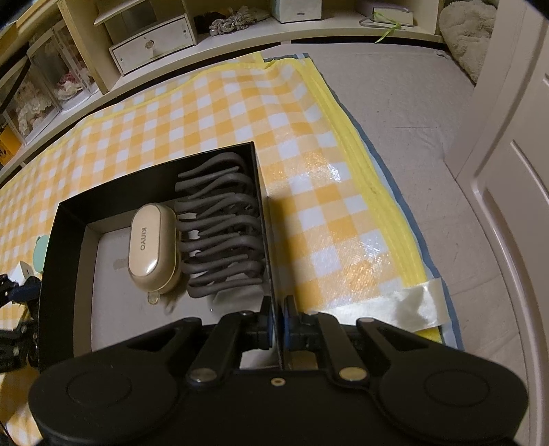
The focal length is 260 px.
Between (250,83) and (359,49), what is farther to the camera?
(359,49)

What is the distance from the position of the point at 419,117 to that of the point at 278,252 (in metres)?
0.270

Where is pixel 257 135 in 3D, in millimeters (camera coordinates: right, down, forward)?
(-24, -107, 253)

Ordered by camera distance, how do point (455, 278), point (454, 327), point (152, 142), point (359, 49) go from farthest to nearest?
point (359, 49) → point (152, 142) → point (455, 278) → point (454, 327)

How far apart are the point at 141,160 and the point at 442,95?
0.446 m

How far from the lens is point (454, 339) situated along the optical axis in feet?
0.526

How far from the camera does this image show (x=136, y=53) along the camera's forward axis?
1.163 feet

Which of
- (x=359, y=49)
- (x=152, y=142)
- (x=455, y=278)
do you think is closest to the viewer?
(x=455, y=278)

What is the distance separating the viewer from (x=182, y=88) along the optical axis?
0.302 meters

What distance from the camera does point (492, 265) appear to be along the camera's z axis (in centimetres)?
19.8

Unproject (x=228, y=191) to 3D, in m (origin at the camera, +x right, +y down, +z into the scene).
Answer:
(-0.037, -0.032, 0.175)

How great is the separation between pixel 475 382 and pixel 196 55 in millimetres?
524

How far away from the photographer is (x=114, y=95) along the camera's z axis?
1.210 ft

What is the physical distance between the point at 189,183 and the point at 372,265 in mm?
146

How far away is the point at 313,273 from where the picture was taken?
0.190 m

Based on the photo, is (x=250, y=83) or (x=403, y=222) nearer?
(x=403, y=222)

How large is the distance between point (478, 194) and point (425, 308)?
6.72 inches

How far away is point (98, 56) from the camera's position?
11.88 inches

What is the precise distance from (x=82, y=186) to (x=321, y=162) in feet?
0.998

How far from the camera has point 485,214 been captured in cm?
21.0

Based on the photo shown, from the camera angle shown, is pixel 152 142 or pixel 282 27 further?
pixel 282 27

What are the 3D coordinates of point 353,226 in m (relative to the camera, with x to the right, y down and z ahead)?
(0.056, -0.008, 0.194)

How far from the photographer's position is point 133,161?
26.8cm
